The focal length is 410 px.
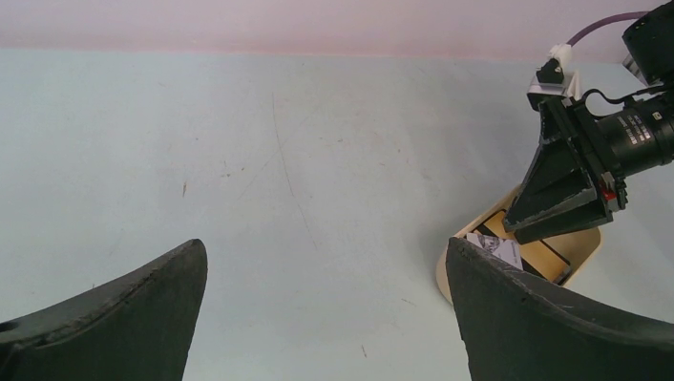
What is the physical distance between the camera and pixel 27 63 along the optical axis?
1.753 feet

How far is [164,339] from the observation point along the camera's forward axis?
110 millimetres

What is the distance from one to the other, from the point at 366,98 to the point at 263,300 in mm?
340

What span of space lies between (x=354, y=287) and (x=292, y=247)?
7.4cm

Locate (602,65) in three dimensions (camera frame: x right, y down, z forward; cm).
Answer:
(49.9, -23.5, 77.8)

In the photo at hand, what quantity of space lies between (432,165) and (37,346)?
19.38 inches

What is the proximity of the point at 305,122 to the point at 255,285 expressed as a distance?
24.2cm

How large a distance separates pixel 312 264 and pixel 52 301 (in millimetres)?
227

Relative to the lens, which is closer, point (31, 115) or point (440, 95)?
point (31, 115)

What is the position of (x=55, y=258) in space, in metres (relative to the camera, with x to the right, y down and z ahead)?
(-0.256, 0.062, 0.365)

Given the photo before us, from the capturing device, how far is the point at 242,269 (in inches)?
15.22

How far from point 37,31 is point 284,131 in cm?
36.3

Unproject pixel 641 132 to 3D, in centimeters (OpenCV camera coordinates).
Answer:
(25.1, -4.8, 34.2)

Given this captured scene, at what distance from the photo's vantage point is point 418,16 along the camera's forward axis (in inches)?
25.34

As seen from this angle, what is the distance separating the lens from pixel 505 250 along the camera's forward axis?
0.414 meters

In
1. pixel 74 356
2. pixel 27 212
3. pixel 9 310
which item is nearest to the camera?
pixel 74 356

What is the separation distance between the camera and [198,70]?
0.579 m

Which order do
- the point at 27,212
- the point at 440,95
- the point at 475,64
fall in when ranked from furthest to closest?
the point at 475,64 > the point at 440,95 > the point at 27,212

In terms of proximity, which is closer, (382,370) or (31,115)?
(382,370)

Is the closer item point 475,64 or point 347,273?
point 347,273

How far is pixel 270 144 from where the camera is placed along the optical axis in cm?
50.2

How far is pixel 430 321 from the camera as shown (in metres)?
0.380

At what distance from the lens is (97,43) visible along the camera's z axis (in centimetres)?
57.0
